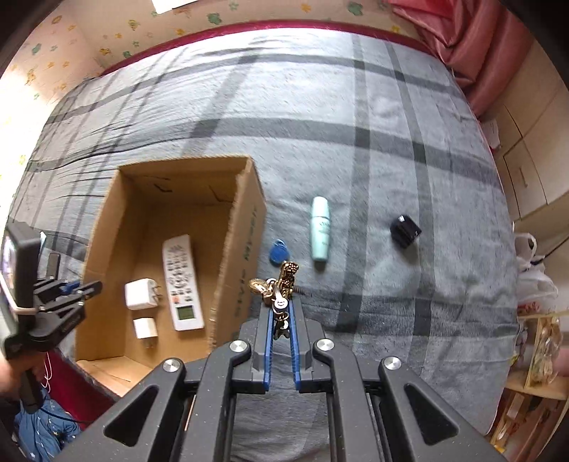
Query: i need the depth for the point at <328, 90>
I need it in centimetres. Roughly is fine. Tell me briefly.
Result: The depth of the point at <328, 90> is 38 centimeters.
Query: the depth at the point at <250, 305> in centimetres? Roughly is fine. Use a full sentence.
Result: The estimated depth of the point at <250, 305> from the camera is 28 centimeters.
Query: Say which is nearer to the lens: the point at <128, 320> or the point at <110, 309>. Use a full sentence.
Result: Of the point at <128, 320> and the point at <110, 309>, the one in front from the camera's view is the point at <110, 309>.
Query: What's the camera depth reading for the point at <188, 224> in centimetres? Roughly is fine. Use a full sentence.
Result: The distance between the lens and the point at <188, 224> is 32 centimeters.
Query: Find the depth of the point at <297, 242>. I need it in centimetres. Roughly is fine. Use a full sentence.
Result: From where the picture was taken, the point at <297, 242> is about 30 centimeters away.
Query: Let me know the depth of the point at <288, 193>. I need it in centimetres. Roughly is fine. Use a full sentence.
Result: The camera is separated from the point at <288, 193> by 32 centimeters.
